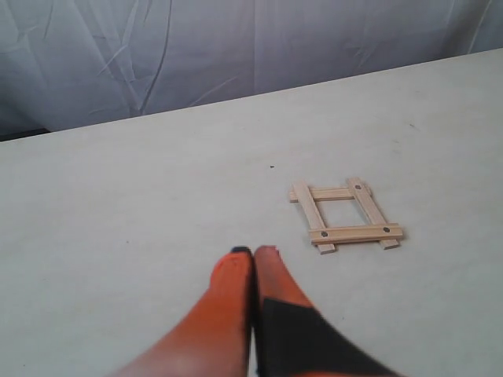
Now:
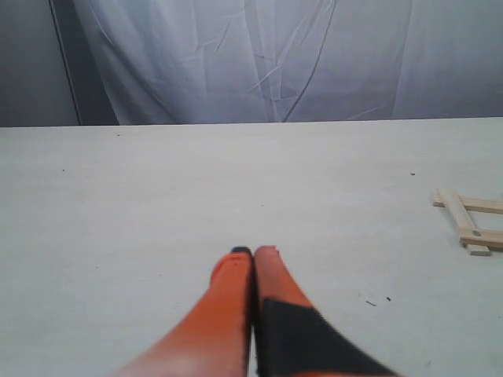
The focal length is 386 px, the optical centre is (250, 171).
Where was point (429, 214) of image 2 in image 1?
[286, 213]
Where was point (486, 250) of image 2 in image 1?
[333, 247]
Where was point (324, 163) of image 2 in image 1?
[188, 168]
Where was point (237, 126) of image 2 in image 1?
[89, 131]
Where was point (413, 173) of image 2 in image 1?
[272, 166]
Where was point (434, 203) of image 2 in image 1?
[290, 200]
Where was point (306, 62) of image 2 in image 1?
[155, 39]
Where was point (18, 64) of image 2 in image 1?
out of view
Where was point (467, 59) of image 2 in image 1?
[314, 20]
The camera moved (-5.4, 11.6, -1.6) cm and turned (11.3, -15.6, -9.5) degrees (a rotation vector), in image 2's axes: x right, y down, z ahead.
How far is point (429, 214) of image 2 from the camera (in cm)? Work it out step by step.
Match in image 1: (286, 213)
Lens distortion: small
Corrected for the turn = (286, 213) rotated by (-11.3, 15.6, 9.5) degrees = (386, 314)
Shift in y = 314 - 214 = 100 px
Pixels from centre = 314 - 171 = 143 px
Depth = (focal length * move down - pixels from centre * move ahead) / shift = (386 * 11.6 - 143 * (-1.6)) / 100 = (4477.6 - (-228.8)) / 100 = 4706.4 / 100 = 47.1 cm
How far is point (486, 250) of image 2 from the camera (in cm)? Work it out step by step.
Match in image 1: (333, 247)
Lens distortion: small
Corrected for the turn = (333, 247) rotated by (-11.3, 15.6, 9.5) degrees = (439, 368)
Shift in y = 368 - 250 = 118 px
Pixels from centre = 368 - 171 = 197 px
Depth = (focal length * move down - pixels from centre * move ahead) / shift = (386 * 11.6 - 197 * (-1.6)) / 118 = (4477.6 - (-315.2)) / 118 = 4792.8 / 118 = 40.6 cm
